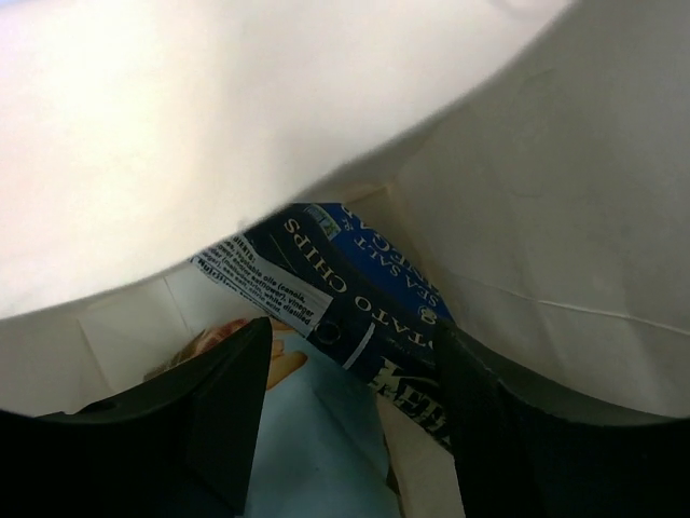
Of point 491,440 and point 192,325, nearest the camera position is point 491,440.
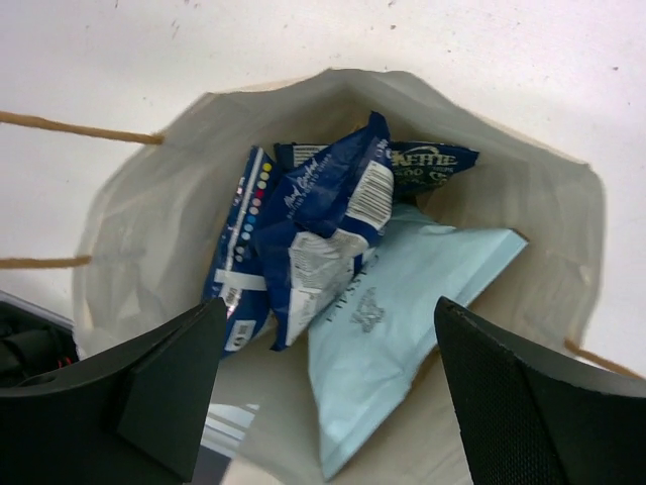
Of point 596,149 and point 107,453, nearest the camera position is point 107,453.
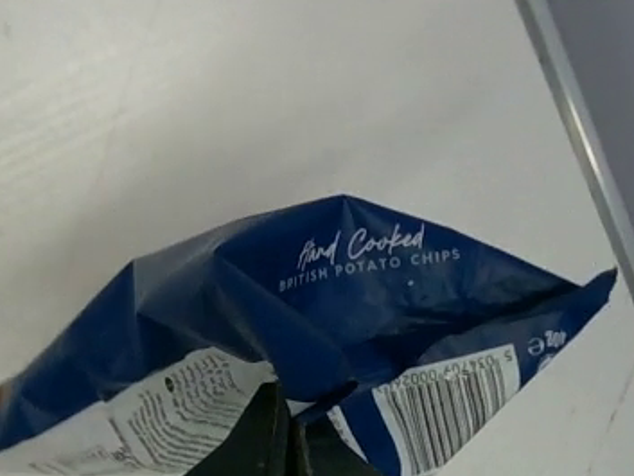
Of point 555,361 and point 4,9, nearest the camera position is point 4,9.
